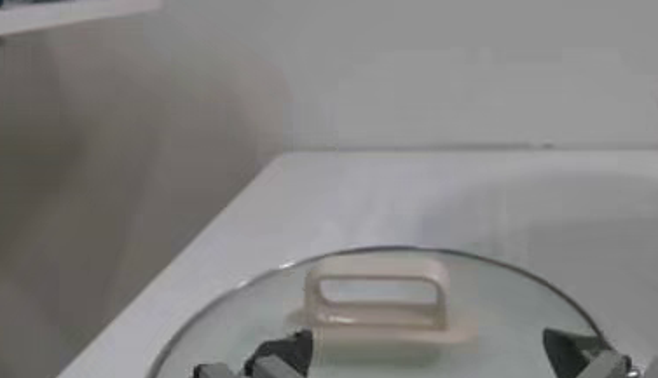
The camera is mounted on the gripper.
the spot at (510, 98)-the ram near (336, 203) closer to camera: not in the image
